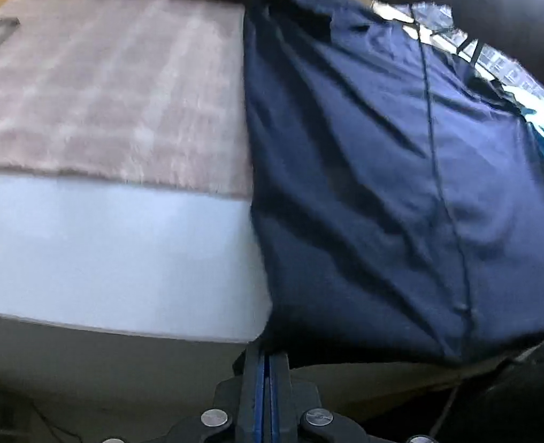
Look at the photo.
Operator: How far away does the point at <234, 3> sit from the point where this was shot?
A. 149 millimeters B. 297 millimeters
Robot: B. 297 millimeters
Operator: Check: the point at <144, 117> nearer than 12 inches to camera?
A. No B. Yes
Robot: B. Yes
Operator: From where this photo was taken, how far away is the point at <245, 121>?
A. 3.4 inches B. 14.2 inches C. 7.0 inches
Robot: C. 7.0 inches
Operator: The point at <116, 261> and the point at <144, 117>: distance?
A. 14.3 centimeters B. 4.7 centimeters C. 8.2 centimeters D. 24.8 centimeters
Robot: C. 8.2 centimeters
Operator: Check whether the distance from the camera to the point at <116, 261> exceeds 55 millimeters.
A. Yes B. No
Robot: A. Yes
